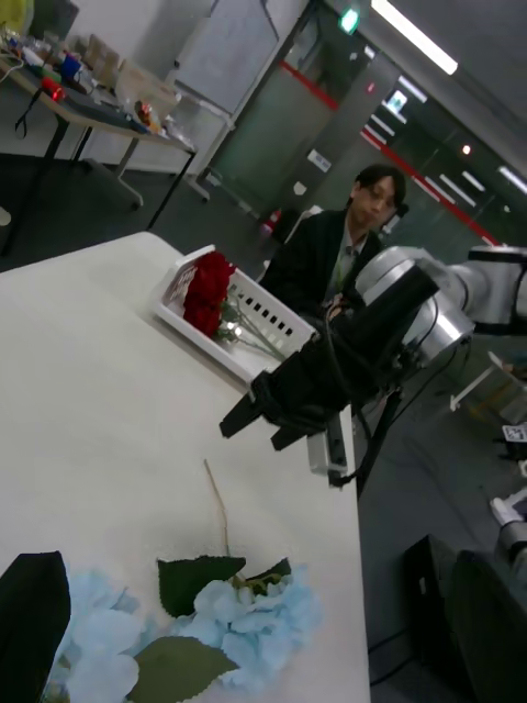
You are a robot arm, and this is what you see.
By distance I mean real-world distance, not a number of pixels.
The vector from pixel column 294, row 54 to pixel column 503, row 114 has a length of 2.31 metres.
Measured from the camera, the closer of pixel column 408, row 620 and pixel column 503, row 114 is pixel column 408, row 620.
Of pixel column 339, row 483 and pixel column 338, row 79, the camera is closer to pixel column 339, row 483.
Pixel column 294, row 54 is at a depth of 4.72 metres.
From the viewpoint of this photo, pixel column 32, row 215 is 2.33 metres away.
From where the picture was taken, pixel column 77, row 196 is about 2.88 metres away.
